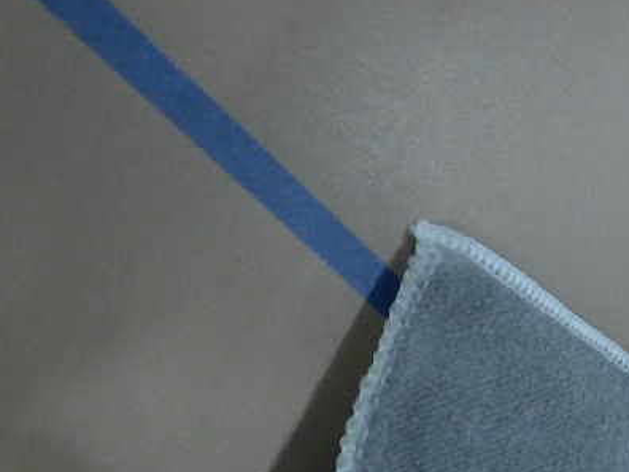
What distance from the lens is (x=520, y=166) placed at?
20.4cm

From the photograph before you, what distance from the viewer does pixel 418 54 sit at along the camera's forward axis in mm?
187

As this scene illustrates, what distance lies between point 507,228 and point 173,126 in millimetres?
96

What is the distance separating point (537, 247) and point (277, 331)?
0.266 ft

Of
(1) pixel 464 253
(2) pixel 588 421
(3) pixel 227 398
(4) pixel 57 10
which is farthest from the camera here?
(2) pixel 588 421

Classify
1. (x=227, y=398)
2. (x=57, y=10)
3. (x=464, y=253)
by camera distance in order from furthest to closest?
1. (x=464, y=253)
2. (x=227, y=398)
3. (x=57, y=10)

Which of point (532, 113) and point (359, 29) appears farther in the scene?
point (532, 113)

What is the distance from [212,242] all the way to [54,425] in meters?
0.051

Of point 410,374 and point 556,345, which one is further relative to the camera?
point 556,345

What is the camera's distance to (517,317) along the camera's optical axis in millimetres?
203

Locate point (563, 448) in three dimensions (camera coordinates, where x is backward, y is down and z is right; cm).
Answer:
(-21.1, 6.0, 7.0)

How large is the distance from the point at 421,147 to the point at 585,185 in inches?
2.27

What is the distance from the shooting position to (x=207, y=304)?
16.6 centimetres

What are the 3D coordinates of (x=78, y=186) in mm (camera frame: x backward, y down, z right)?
(-151, -10, -49)

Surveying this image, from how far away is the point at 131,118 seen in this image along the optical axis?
155mm

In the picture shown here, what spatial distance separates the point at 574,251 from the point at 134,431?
132 millimetres

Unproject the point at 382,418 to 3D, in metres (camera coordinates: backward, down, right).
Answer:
(-0.183, 0.045, 0.017)

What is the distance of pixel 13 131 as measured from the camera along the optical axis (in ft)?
0.475

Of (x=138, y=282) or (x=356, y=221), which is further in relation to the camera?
(x=356, y=221)

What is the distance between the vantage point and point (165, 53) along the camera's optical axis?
0.158 meters

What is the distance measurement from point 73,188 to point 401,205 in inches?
3.17

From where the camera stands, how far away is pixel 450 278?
0.623ft

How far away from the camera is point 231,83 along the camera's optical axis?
165 millimetres
